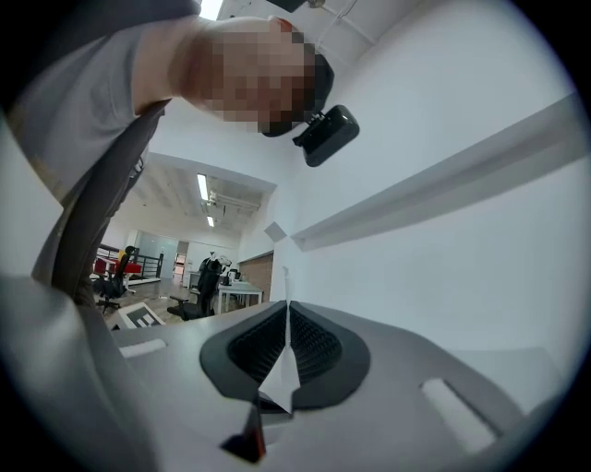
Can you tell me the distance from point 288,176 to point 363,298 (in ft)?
5.24

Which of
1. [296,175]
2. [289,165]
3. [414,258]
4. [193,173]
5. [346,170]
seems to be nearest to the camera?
[414,258]

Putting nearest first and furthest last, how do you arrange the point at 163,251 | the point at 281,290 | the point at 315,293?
1. the point at 315,293
2. the point at 281,290
3. the point at 163,251

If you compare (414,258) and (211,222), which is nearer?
(414,258)

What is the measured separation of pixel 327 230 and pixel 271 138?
1640 mm

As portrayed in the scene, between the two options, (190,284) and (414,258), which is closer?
(414,258)

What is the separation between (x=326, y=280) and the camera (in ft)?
3.59

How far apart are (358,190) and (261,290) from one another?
2.46 m

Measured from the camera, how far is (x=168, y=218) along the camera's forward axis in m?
5.15

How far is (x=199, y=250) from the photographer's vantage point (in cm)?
550.6

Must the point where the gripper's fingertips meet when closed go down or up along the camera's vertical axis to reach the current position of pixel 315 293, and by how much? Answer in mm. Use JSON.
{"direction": "down", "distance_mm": 492}

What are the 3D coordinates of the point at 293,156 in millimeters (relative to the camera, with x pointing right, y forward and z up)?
(-4, 1897, 1127)

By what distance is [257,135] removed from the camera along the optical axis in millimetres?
1720

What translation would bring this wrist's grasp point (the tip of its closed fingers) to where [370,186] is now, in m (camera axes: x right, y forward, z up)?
(0.420, 0.566, 0.301)

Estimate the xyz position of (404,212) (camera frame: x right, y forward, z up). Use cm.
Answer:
(59.1, 63.0, 10.9)

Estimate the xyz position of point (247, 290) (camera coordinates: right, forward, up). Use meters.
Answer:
(-0.852, 2.384, -1.066)

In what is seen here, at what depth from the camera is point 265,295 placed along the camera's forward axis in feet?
7.89

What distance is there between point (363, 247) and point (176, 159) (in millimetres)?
2043

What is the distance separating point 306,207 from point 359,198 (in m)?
0.61

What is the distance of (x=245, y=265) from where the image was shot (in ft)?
15.36

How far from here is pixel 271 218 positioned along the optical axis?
1.56 m

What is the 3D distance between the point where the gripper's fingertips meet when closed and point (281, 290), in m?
1.38

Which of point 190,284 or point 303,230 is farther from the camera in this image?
point 190,284

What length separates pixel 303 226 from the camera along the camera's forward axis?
1268 mm

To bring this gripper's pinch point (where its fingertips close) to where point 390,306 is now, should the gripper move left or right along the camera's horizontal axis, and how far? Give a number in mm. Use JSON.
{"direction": "right", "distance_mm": 517}

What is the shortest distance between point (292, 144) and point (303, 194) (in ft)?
3.87

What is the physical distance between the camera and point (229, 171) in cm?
147.2
